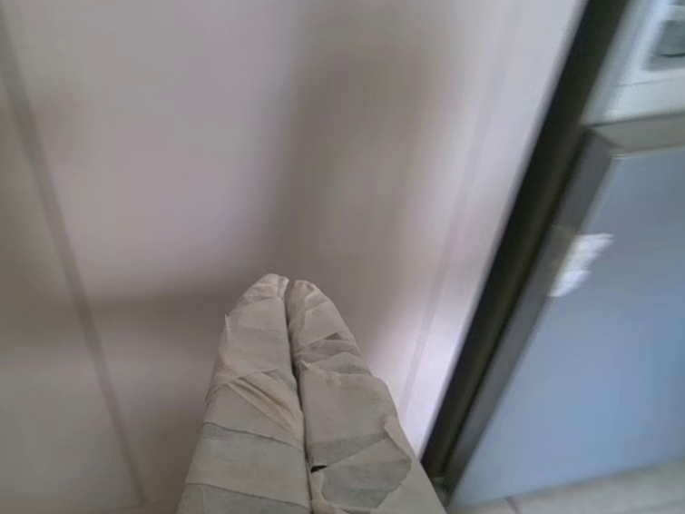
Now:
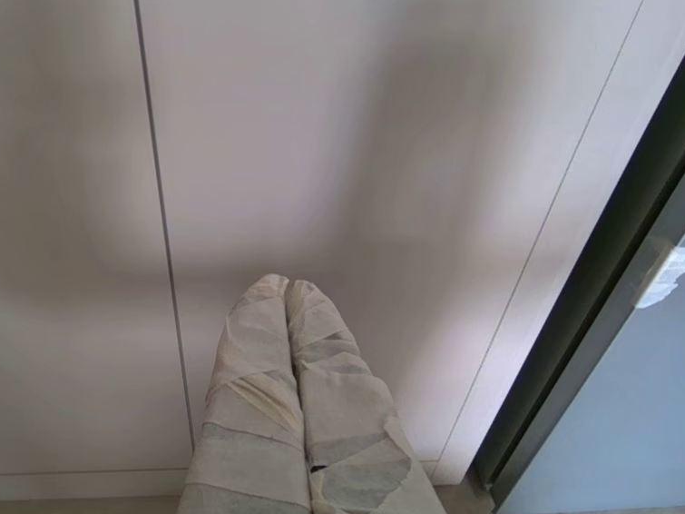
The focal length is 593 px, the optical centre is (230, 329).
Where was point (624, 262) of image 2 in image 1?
[536, 254]
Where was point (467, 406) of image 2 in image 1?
[406, 407]
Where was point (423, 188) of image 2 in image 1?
[331, 203]
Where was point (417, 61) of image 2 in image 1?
[307, 79]
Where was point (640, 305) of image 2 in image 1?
[556, 294]
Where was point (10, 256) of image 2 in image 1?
out of view
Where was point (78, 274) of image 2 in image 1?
out of view
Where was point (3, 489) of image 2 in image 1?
out of view
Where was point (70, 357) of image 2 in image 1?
out of view
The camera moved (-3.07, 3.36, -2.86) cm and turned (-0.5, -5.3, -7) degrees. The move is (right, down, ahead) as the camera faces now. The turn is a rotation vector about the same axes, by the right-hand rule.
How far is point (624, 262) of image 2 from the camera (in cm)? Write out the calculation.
Match in image 1: (536, 254)
Lens distortion: small
With the camera's turn undone = (536, 254) rotated by (0.5, 5.3, 7) degrees = (617, 288)
Parallax in y = 288 - 262 = 26 px
Pixels from centre = 288 - 329 = -41 px
Depth = (focal length · move down - pixels from centre · move ahead) / parallax = (593 · 3.36 - (-41) · (-2.86)) / 26 = (1992.48 - 117.26) / 26 = 1875.22 / 26 = 72.1 cm
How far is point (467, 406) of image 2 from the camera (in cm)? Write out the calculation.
Match in image 1: (406, 407)
Lens distortion: small
With the camera's turn undone = (406, 407) rotated by (0.5, 5.3, 7) degrees = (456, 429)
Parallax in y = 429 - 406 = 23 px
Pixels from centre = 429 - 329 = 100 px
Depth = (focal length · move down - pixels from centre · move ahead) / parallax = (593 · 3.36 - 100 · (-2.86)) / 23 = (1992.48 - (-286)) / 23 = 2278.48 / 23 = 99.1 cm
